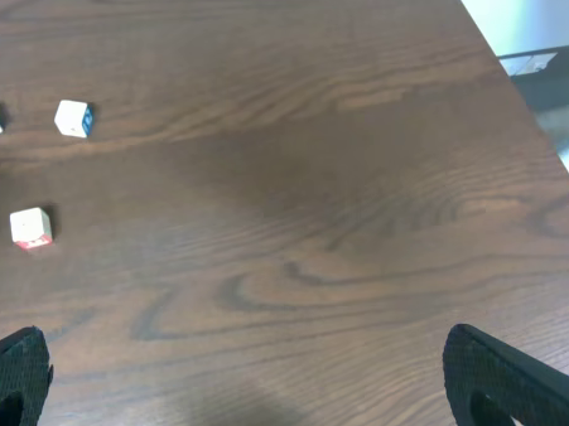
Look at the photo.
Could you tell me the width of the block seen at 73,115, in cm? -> 4.0 cm
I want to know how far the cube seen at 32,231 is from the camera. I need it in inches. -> 16.3 in
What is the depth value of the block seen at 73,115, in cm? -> 47.0 cm
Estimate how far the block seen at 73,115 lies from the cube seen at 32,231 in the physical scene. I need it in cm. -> 14.3 cm
